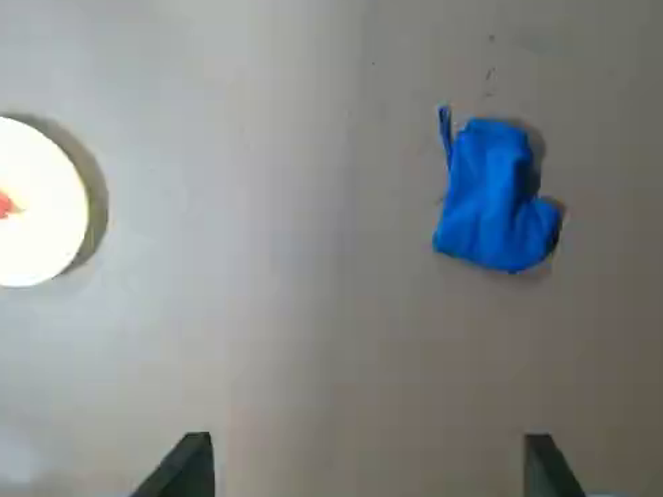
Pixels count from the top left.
1. how far sideways is the blue cloth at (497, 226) from the tool tip
Report lengths in inches. No need to be exact. Number only. Count right as positive.
4
2. From the tips of the fingers, how far forward along the approach axis is the blue cloth, in inches? No need to be exact. Number only.
16
3. Should the gripper go up or down in the onboard camera view so it's aimed squarely at the blue cloth?
up
